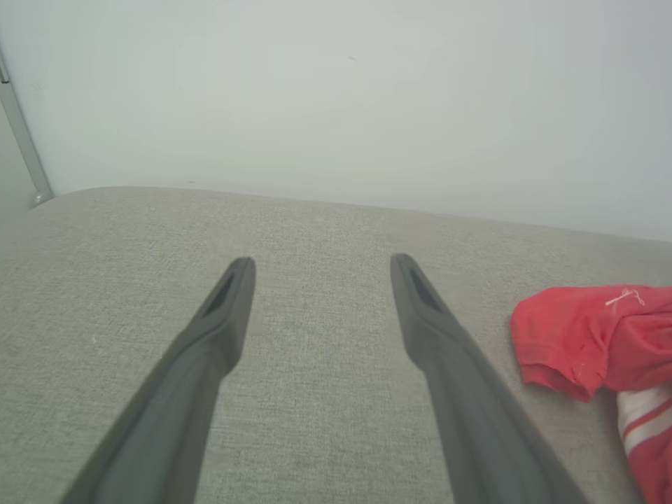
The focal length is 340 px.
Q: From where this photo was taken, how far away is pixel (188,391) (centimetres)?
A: It's about 6.6 centimeters away.
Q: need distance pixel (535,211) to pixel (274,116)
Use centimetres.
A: About 49.4 centimeters.
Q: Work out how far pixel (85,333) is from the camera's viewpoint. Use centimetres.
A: About 24.1 centimeters.
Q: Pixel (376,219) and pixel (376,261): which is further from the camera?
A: Pixel (376,219) is further.
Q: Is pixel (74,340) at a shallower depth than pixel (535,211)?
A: Yes.
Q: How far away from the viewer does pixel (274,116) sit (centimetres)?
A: It's 55.0 centimeters away.
